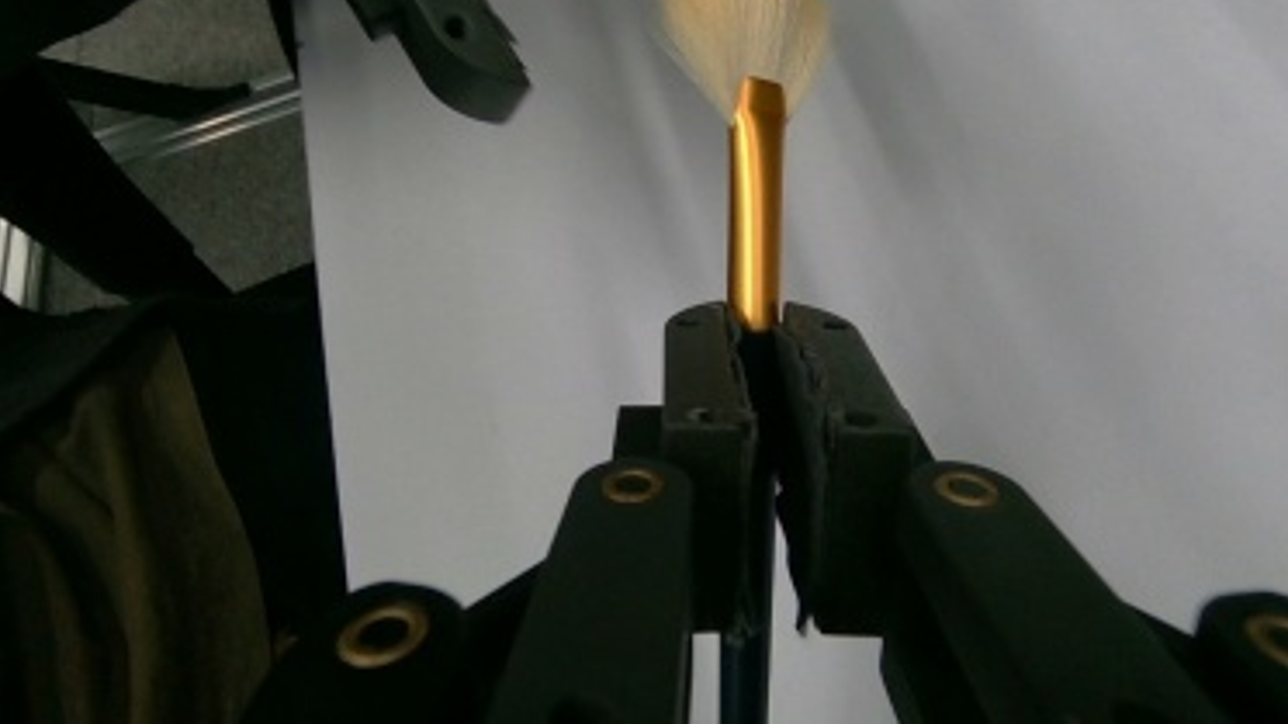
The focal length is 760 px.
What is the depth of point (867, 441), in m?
0.07
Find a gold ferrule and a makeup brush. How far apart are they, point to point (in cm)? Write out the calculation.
Gold ferrule: at (756, 126), depth ≈ 8.9 cm
Makeup brush: at (746, 19), depth ≈ 9.1 cm
Offset in the image plane ≈ 1.4 cm
Depth offset = 9.1 − 8.9 = 0.2 cm
Distance = √(offset in the image plane² + depth offset²) = √(1.4² + 0.2²) = 1.4 cm
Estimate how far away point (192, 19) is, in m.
1.32
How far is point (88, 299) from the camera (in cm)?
106.0
